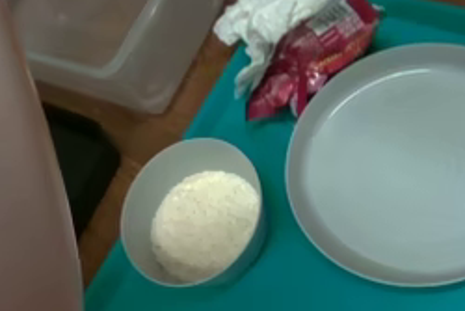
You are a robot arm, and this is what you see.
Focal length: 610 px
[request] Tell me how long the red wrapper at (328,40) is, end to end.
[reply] 0.127 m
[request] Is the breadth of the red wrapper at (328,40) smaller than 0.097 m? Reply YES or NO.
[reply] YES
